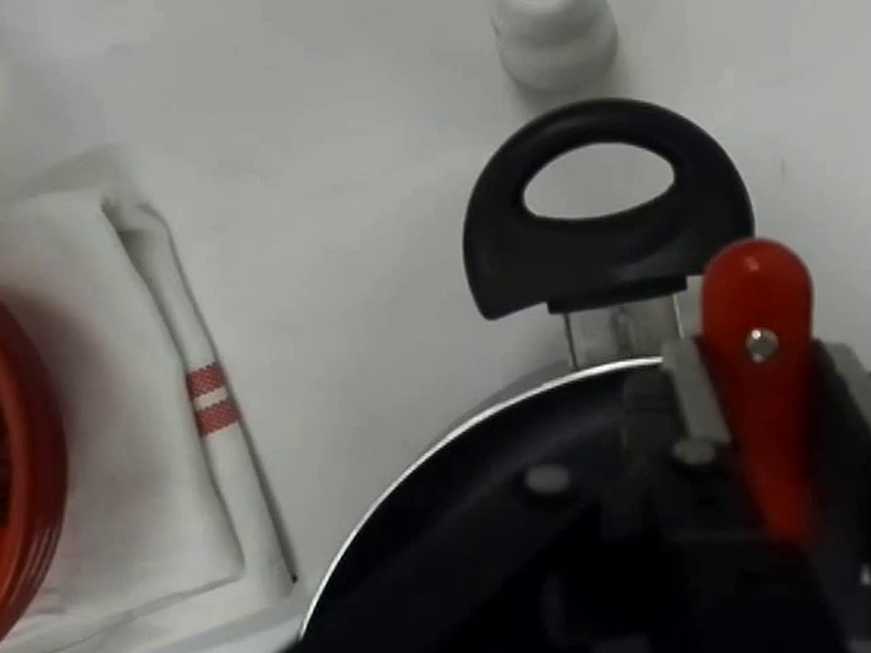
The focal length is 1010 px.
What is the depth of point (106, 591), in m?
0.379
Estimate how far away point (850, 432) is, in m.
0.138
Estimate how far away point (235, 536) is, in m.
0.382
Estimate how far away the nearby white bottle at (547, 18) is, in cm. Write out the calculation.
Real size ≈ 4.0 cm
Endpoints: (494, 35), (606, 0)
Apparent size = √((606 − 494)² + (35 − 0)²) = 117 px
Depth = focal length × real size ÷ apparent size = 1010 × 4.0 ÷ 117 = 34.5 cm
